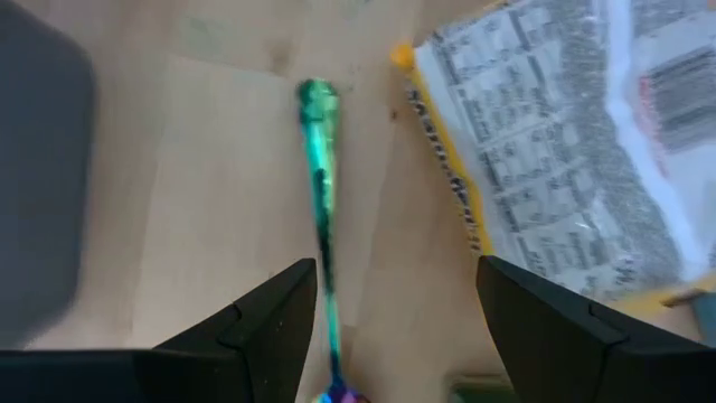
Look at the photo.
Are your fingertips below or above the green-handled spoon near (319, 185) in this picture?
Below.
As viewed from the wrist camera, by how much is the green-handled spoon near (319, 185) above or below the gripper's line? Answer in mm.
Up: 13 millimetres.
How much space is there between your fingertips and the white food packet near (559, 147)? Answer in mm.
61 millimetres.
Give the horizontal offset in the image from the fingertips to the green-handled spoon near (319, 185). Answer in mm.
Left: 27 millimetres.
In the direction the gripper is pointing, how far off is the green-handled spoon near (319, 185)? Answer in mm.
45 millimetres.
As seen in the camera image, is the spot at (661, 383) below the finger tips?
Yes.
